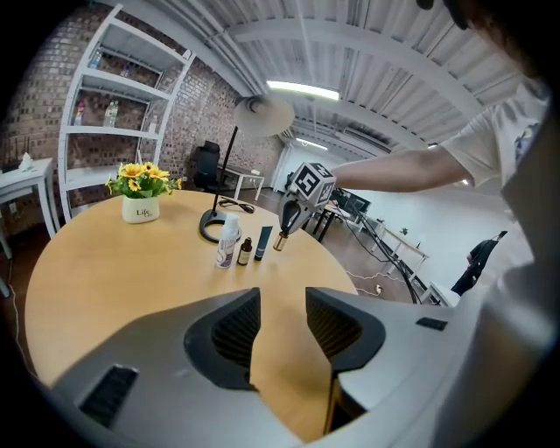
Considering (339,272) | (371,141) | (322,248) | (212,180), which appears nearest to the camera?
(339,272)

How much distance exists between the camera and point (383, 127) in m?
2.027

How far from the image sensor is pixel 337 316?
2.71 inches

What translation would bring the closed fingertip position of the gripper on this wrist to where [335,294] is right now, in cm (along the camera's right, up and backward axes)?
(3.1, -0.3, 2.2)

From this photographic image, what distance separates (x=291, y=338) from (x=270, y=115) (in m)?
0.503

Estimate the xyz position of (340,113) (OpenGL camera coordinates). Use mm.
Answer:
(1196, 2224, -2185)

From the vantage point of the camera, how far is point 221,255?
0.285 meters

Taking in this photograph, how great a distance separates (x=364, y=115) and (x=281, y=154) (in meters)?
4.036

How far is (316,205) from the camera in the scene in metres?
0.295

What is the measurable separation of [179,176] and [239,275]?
101.32 inches

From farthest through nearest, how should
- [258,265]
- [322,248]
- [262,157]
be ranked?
[262,157] > [322,248] > [258,265]

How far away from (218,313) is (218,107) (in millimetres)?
3193

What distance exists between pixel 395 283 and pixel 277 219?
3.117m

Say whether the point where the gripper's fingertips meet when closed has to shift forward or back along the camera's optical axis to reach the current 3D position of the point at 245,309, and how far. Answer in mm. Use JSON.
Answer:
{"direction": "back", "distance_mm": 22}

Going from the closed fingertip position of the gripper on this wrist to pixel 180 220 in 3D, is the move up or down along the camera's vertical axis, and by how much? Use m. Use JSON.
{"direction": "up", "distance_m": 0.052}

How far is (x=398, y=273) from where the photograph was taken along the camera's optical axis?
2627 mm

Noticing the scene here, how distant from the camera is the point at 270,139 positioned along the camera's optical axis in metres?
4.612

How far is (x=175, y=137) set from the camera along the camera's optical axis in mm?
1538

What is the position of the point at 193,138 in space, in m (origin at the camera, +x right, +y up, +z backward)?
(-1.597, 1.447, -1.870)

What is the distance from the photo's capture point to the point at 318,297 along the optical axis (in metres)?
0.091

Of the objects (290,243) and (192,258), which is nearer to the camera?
(192,258)

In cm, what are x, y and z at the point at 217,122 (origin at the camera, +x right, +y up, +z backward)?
(-133.5, 198.1, -215.0)

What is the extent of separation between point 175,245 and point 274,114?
1.407 ft

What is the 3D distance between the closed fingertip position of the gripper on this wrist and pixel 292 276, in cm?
28.5

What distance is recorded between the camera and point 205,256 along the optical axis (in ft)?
1.023

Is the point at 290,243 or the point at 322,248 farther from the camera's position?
the point at 322,248

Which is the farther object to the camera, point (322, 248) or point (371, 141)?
point (371, 141)
